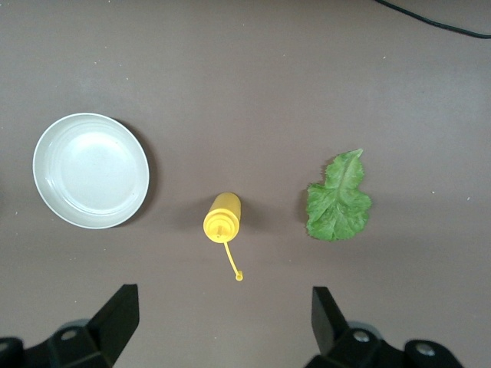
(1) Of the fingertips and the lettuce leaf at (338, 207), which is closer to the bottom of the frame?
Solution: the fingertips
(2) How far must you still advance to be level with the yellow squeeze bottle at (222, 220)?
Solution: approximately 8.7 inches
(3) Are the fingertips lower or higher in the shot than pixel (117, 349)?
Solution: higher
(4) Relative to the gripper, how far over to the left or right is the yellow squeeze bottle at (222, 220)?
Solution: left 0.7 inches
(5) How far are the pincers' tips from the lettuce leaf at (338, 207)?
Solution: approximately 15.6 inches
